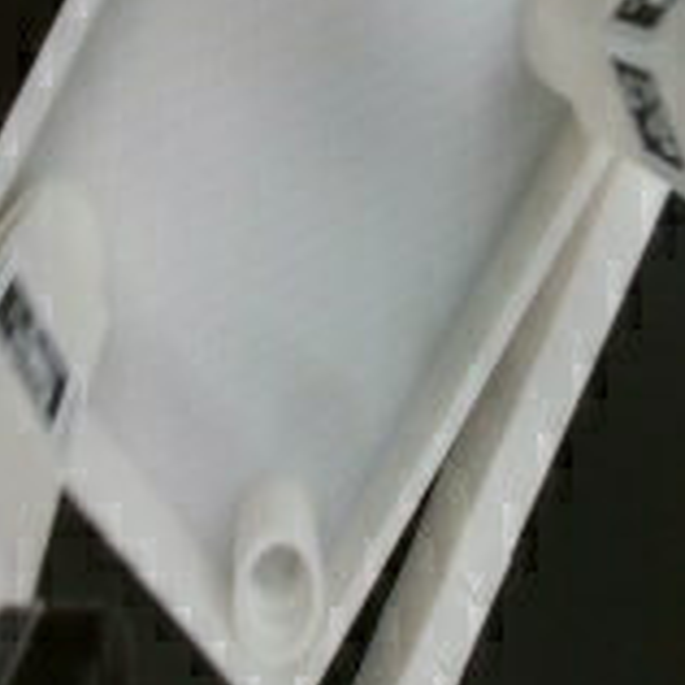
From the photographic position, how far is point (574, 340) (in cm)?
25.5

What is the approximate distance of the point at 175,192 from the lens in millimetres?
248

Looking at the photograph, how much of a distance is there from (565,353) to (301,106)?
0.366 ft

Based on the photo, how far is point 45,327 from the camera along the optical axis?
184 millimetres

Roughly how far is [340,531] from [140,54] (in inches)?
5.09

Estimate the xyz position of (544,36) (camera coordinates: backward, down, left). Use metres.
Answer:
(-0.239, -0.061, -0.072)

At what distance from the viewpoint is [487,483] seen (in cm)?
26.1

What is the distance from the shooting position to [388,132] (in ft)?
0.838

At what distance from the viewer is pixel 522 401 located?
257 mm

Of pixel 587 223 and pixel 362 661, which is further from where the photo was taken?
pixel 362 661

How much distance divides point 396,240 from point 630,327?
0.106m

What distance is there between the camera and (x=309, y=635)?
0.262 meters

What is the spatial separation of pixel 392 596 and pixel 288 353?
77 millimetres

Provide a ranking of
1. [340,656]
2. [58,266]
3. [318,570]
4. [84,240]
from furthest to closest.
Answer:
[340,656]
[318,570]
[84,240]
[58,266]

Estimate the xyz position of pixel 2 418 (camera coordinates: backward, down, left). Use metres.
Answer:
(-0.149, 0.009, 0.072)

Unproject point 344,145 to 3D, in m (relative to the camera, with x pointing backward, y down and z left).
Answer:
(-0.254, -0.041, -0.001)

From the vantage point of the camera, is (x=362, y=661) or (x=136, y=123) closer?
(x=136, y=123)

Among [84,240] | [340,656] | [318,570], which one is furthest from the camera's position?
[340,656]

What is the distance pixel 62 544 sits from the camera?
26.8cm

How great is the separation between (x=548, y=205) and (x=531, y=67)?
0.032 m

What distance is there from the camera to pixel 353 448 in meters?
0.278

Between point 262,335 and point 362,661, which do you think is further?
point 362,661
